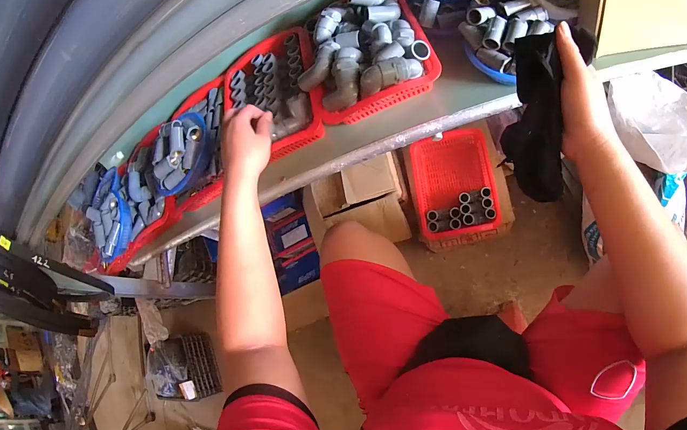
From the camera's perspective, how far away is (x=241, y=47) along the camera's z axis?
66.7cm

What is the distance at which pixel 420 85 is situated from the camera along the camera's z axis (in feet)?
1.616

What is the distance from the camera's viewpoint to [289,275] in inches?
38.72

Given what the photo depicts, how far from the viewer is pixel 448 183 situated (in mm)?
884

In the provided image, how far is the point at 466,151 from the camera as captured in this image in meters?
0.871

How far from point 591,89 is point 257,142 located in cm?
42.7

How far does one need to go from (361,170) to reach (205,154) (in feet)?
1.423

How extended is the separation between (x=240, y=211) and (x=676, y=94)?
3.054 ft

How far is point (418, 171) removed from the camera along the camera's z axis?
887 mm

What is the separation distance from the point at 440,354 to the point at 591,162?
1.181ft

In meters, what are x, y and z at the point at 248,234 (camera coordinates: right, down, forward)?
(-0.130, 0.026, 0.435)

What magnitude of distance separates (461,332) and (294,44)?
61.4cm

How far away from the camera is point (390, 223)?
0.884 meters

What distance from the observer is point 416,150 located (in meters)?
0.892

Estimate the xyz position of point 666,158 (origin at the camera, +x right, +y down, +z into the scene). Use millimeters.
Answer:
(721, -138, 477)

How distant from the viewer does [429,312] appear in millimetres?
528

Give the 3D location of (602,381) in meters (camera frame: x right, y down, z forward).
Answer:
(0.303, 0.213, 0.276)

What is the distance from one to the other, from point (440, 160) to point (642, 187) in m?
0.697
